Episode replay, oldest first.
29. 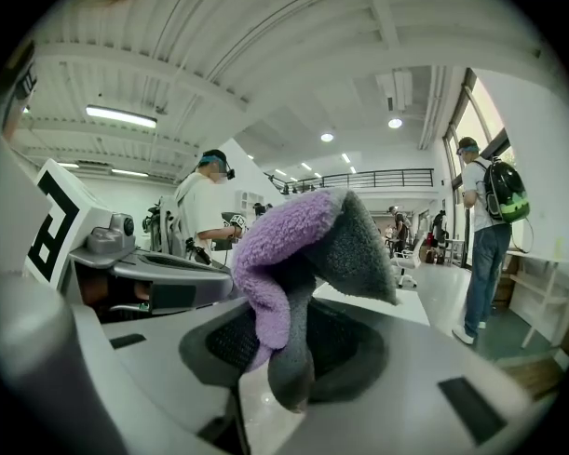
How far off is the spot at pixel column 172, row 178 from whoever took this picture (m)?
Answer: 4.09 m
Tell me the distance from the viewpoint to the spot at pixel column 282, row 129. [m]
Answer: 4.67 m
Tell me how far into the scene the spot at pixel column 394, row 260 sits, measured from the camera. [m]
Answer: 1.88 m
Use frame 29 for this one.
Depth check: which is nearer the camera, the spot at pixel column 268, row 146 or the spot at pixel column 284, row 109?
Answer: The spot at pixel column 284, row 109
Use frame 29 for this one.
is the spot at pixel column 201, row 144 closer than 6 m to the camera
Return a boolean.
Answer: True
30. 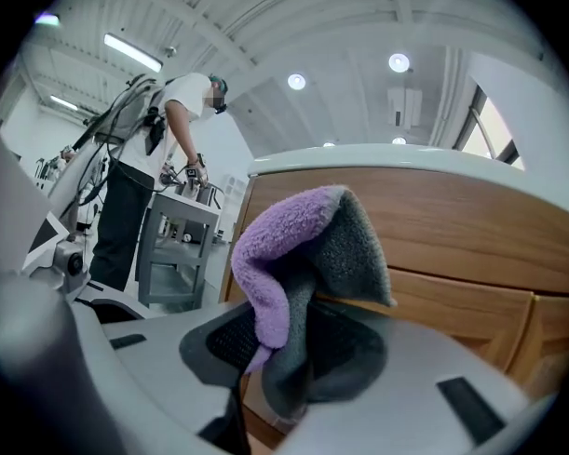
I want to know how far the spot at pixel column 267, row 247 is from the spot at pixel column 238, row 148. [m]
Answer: 4.48 m
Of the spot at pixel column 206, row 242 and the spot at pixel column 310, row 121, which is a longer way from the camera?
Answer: The spot at pixel column 310, row 121
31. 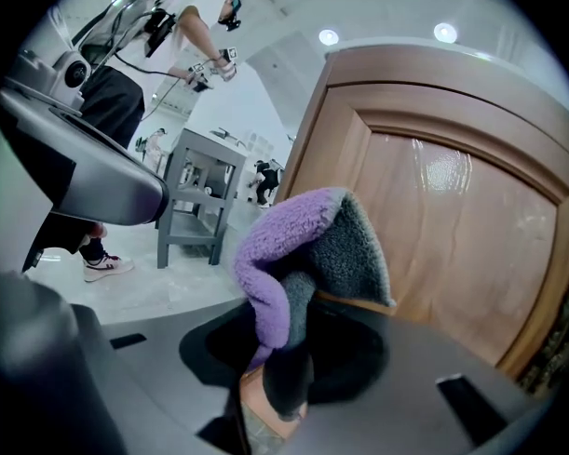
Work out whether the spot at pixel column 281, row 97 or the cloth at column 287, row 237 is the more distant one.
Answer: The spot at pixel column 281, row 97
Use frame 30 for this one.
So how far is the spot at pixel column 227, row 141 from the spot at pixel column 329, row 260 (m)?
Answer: 4.28 m
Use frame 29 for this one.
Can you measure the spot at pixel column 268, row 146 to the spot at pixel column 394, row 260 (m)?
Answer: 5.82 m
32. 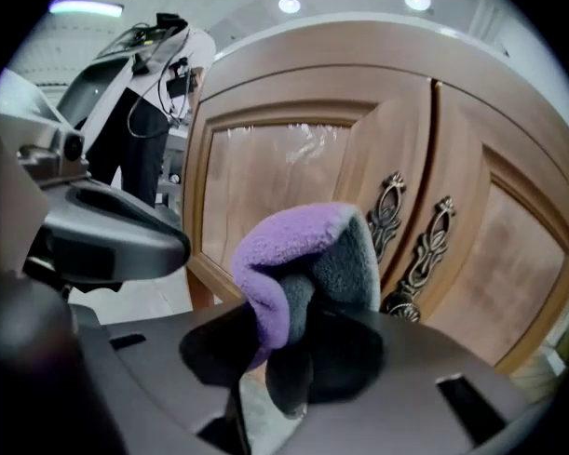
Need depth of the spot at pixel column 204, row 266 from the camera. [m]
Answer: 0.20 m
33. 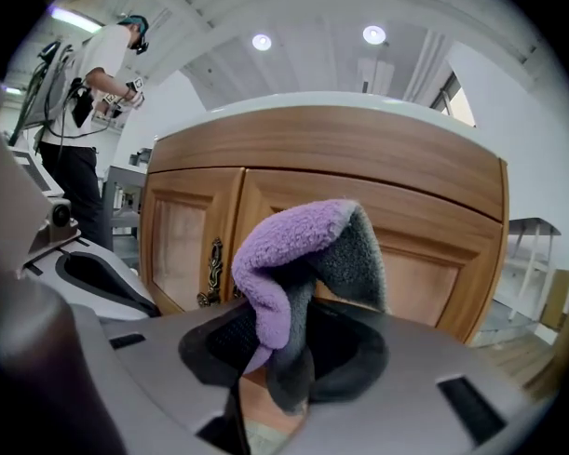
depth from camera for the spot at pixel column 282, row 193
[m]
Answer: 0.12 m
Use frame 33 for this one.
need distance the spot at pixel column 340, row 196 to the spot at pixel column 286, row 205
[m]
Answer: 0.04 m
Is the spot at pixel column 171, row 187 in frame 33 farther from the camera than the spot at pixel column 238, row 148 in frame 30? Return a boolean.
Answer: False
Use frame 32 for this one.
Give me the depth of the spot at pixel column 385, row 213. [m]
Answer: 0.07 m
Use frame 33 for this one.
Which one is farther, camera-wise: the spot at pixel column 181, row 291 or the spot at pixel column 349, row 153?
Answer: The spot at pixel column 181, row 291
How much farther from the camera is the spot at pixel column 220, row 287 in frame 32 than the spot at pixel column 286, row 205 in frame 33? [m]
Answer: 0.06 m
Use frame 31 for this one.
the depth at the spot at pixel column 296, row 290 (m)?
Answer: 0.08 m
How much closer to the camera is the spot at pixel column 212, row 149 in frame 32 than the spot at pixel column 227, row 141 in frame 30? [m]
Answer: 3.14 m
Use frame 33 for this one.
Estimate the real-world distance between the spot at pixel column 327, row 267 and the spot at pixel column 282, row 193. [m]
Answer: 0.07 m
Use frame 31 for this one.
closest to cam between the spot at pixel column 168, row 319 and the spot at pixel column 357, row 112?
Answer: The spot at pixel column 168, row 319
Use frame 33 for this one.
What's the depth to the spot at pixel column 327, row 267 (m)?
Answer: 0.08 m
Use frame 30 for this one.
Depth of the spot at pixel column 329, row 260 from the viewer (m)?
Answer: 0.08 m
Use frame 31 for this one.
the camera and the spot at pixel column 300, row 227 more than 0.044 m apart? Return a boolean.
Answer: True
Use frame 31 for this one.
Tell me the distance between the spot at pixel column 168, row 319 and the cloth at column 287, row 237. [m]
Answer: 0.07 m
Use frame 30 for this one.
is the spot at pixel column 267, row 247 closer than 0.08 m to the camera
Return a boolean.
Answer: True
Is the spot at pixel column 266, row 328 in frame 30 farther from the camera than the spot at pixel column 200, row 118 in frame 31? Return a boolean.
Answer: False
